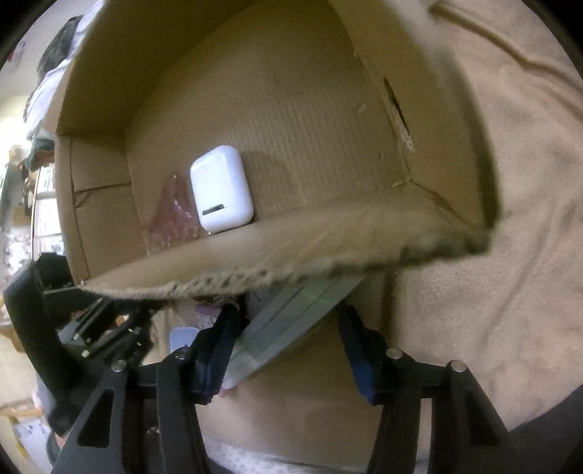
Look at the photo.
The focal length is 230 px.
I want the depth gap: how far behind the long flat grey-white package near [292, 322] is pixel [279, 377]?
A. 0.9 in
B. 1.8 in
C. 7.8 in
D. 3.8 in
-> B.
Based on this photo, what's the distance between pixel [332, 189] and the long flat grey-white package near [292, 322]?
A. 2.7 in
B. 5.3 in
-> A.
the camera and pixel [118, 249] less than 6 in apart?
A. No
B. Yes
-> A.
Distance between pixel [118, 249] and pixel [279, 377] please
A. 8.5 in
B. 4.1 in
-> A.
